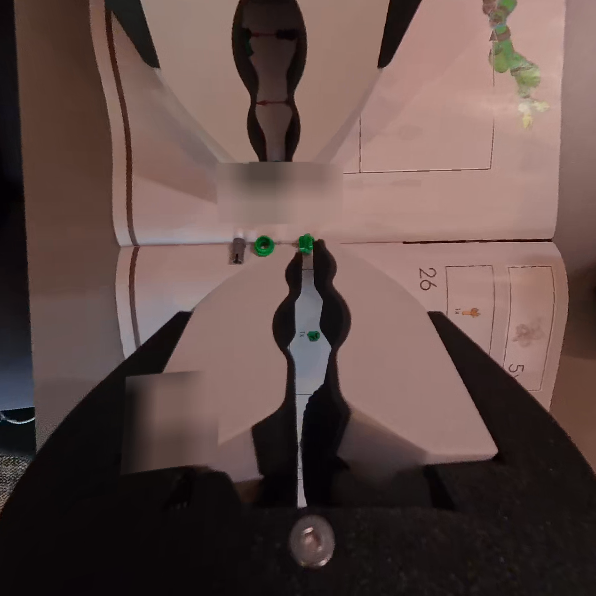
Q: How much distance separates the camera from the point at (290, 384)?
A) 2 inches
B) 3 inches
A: B
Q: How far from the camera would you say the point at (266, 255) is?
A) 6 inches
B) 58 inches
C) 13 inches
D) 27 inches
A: A
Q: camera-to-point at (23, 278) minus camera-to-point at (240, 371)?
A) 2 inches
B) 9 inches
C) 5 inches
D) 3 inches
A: B
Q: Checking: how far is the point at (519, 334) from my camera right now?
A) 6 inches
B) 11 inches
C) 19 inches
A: A
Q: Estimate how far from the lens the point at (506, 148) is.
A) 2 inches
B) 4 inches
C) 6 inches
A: C
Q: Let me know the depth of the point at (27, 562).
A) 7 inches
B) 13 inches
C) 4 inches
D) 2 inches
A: D
